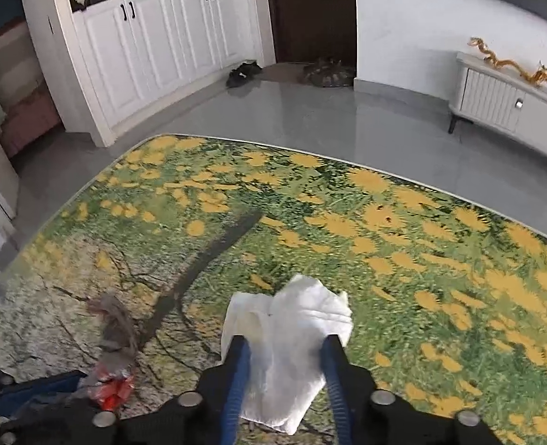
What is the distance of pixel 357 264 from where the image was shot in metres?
0.158

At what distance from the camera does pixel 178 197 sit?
0.227 meters

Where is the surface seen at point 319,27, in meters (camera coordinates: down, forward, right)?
(-1.646, 1.986, 0.346)

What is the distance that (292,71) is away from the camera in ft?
7.022

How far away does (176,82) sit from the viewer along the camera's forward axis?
185.8cm

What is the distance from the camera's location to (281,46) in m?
2.333

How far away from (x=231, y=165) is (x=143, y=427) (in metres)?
0.220

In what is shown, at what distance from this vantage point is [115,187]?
0.261 metres

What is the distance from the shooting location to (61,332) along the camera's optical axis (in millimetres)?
144

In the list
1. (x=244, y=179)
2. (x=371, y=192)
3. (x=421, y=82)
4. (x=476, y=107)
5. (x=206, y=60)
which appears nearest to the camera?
(x=371, y=192)

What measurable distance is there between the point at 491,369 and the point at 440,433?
0.263 ft

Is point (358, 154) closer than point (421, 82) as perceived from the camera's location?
Yes

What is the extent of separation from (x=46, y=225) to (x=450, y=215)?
0.372 meters

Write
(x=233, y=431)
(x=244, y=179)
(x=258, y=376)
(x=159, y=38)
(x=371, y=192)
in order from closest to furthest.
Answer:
1. (x=233, y=431)
2. (x=258, y=376)
3. (x=371, y=192)
4. (x=244, y=179)
5. (x=159, y=38)

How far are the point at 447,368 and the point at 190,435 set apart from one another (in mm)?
116

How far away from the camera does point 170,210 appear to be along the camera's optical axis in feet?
0.710

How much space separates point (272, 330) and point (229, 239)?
7.7 centimetres

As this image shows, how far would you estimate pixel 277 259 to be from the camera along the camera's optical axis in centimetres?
16.8

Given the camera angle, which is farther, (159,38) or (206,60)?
(206,60)

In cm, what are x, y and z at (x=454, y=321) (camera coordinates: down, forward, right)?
(4.8, 12.3, 9.4)

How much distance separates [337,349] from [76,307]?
0.170 meters

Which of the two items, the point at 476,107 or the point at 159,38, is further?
the point at 159,38

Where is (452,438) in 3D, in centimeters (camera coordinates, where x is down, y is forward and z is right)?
(5.5, 5.0, 4.8)
